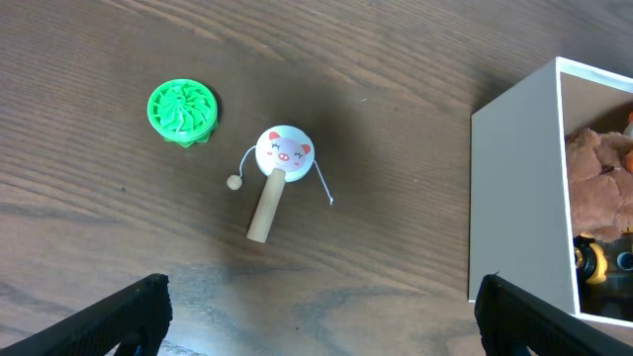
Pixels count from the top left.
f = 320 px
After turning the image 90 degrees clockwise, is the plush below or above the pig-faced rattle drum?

Below

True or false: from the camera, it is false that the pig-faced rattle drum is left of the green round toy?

True

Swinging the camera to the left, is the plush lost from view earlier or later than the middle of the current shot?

Earlier

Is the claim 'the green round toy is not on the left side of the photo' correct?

No

